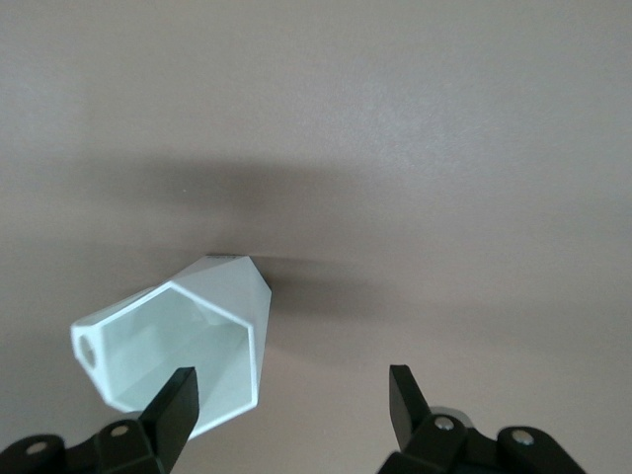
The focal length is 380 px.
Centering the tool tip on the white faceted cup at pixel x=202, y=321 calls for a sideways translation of 76 millimeters to the left.
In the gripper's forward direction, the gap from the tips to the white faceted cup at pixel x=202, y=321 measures 125 millimeters.
